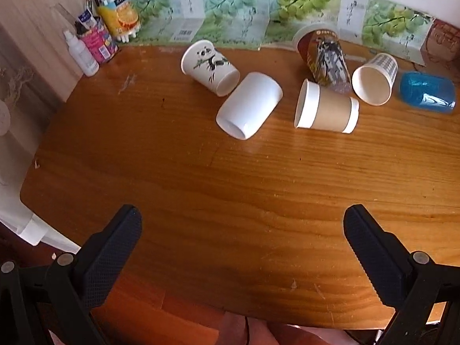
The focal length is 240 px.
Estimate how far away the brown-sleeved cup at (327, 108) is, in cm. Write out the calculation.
True span ≈ 5.9 cm
Endpoints: (322, 130), (332, 89)
Span in pixels = sqrt((332 - 322)^2 + (130 - 89)^2) = 42 px
Distance from the camera = focal length * true span / span in pixels = 240 * 5.9 / 42 = 33.7 cm
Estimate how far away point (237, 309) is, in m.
0.251
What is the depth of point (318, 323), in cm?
22.9
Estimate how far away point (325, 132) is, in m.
0.361
